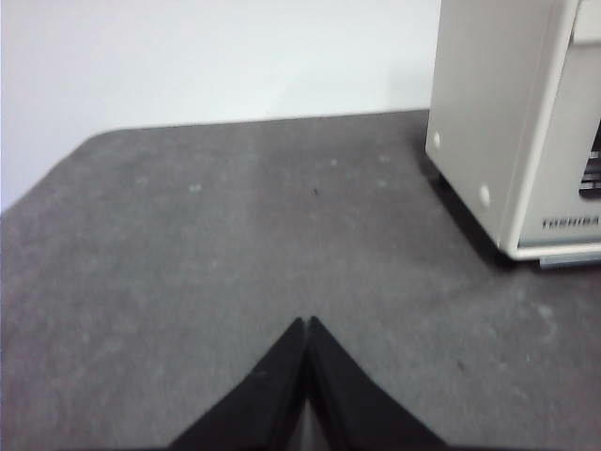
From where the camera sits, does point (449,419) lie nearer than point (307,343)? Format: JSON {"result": false}
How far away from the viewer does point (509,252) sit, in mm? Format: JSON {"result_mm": 309}
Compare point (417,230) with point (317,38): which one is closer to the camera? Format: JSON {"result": "point (417,230)"}
